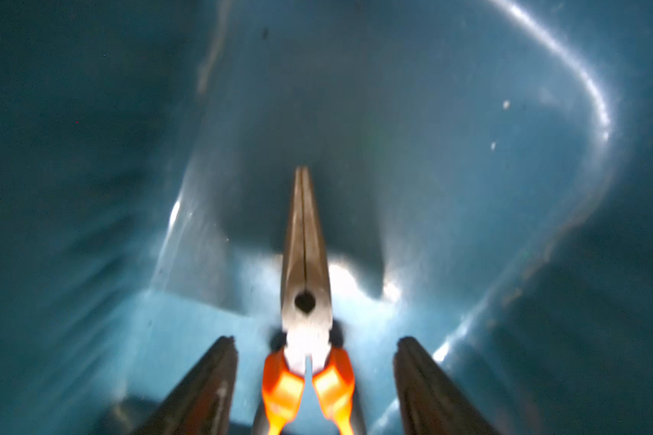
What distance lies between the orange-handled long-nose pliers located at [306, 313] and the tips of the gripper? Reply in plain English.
Straight-line range from the fingertips to the orange-handled long-nose pliers located at [306, 313]: 1.4 cm.
